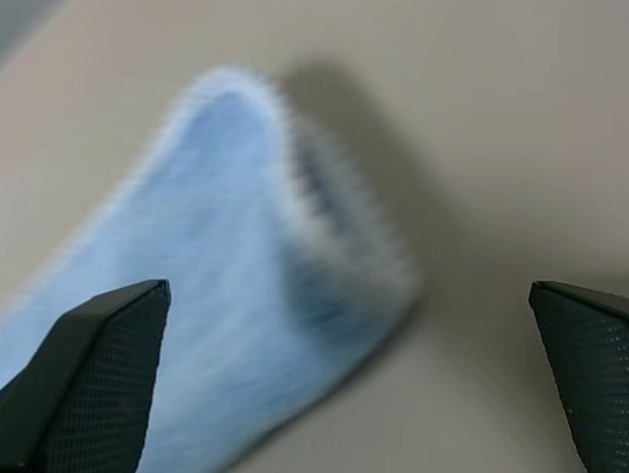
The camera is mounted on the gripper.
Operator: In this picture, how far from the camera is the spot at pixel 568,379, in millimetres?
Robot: 92 millimetres
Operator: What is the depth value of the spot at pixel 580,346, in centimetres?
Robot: 8.7 centimetres
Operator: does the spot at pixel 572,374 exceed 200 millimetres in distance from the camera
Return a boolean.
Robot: false
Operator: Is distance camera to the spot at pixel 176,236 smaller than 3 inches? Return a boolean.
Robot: false
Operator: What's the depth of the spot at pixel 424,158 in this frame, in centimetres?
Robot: 12.9 centimetres
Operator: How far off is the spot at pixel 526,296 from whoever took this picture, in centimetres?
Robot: 10.5 centimetres
